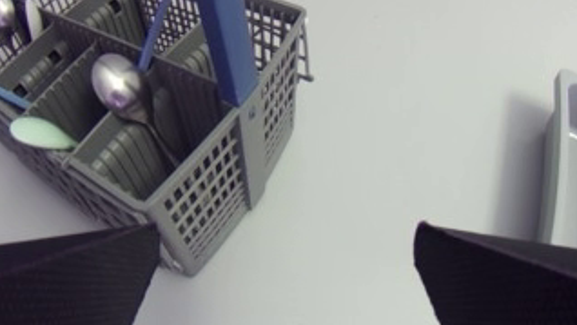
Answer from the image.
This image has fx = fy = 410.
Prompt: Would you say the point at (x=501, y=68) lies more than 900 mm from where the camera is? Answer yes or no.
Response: No

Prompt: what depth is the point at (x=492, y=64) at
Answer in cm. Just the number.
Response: 37.5

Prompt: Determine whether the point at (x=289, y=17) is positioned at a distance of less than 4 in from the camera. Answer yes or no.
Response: No

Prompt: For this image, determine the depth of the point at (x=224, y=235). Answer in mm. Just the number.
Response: 270

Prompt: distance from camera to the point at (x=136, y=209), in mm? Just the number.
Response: 176

